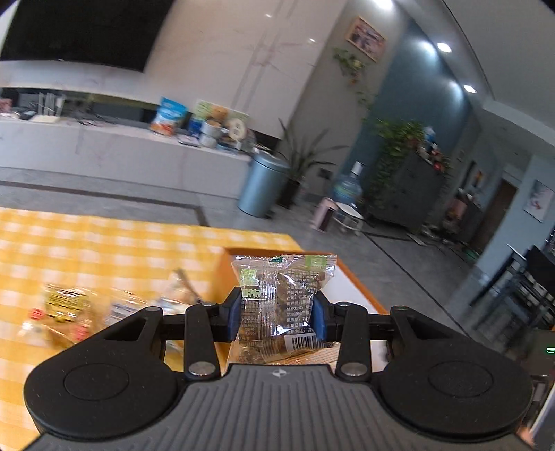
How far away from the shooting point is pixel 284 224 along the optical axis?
1730 mm

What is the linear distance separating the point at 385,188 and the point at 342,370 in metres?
2.564

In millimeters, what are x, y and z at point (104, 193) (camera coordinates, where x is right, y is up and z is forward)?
(-947, 198, 1161)

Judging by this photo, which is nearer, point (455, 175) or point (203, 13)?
point (203, 13)

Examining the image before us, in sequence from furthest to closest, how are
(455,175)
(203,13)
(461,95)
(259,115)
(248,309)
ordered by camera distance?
(455,175), (461,95), (259,115), (203,13), (248,309)

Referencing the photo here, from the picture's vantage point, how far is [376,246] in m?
2.105

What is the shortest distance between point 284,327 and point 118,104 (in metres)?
1.758

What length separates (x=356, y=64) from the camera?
69.96 inches

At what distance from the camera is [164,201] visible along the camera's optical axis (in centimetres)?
135.4

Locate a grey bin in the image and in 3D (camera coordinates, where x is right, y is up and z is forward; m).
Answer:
[260, 187], at (-0.116, 0.259, 1.591)

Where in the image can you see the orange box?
(357, 288)

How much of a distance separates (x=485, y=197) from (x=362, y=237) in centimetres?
363.2

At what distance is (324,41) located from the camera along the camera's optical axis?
156.3 cm

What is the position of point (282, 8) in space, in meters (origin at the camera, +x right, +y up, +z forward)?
(0.023, 1.525, 1.300)

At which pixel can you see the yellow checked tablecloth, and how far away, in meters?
[104,250], 0.354 meters

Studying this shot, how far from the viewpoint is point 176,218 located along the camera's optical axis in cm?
125.6

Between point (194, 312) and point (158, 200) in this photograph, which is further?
point (158, 200)

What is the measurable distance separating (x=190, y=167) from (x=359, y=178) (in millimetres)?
1599

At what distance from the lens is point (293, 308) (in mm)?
121

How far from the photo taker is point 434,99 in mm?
2270
